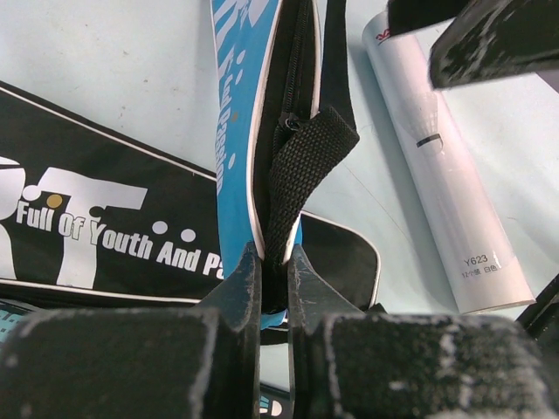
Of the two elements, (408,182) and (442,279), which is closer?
(442,279)

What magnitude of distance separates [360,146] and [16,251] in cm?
36.3

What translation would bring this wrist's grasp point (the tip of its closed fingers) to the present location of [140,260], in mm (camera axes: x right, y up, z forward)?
(-114, -22, 128)

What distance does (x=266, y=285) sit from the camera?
0.13m

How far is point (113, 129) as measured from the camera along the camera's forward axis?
361mm

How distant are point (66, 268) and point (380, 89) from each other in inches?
16.43

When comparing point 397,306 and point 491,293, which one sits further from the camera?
point 397,306

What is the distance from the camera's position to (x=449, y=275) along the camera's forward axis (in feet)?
1.13

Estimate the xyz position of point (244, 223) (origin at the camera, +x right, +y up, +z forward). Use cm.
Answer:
(-1.6, -0.5, 14.6)

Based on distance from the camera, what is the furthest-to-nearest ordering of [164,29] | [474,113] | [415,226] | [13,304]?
1. [474,113]
2. [164,29]
3. [415,226]
4. [13,304]

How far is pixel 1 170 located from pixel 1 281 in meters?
0.09

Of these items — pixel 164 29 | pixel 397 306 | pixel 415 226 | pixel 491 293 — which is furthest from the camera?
pixel 164 29

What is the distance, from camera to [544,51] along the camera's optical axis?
3.62 inches

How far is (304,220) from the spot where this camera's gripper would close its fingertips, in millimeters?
178

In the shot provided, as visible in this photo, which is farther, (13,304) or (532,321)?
(532,321)

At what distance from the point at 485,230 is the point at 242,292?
314mm

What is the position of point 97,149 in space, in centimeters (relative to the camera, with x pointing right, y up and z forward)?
(-17.3, 5.9, 31.8)

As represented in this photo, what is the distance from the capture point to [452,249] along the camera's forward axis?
33.7cm

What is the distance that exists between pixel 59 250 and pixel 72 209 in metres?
0.04

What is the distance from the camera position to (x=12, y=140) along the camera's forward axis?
29.4 centimetres

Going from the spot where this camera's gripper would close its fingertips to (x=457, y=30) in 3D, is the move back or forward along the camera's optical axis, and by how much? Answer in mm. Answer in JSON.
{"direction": "back", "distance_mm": 60}

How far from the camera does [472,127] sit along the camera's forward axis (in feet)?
1.57

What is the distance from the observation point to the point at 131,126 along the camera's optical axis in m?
0.37

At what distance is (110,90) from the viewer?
1.252 feet

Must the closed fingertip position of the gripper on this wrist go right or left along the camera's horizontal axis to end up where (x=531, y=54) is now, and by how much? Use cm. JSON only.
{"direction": "right", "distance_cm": 7.0}

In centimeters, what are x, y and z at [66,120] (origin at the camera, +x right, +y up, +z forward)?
(-21.1, 8.9, 33.1)

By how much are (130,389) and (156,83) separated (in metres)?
0.43
